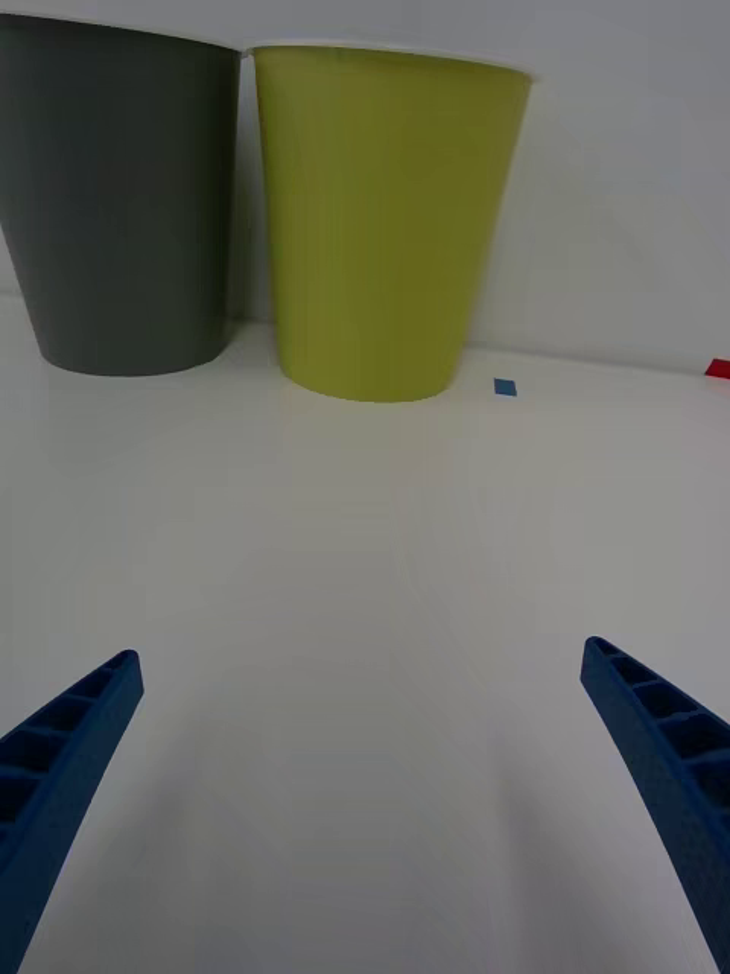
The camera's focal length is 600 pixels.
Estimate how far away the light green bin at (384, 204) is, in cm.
39.0
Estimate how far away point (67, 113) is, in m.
0.36
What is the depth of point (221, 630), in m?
0.25
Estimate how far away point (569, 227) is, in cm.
55.7
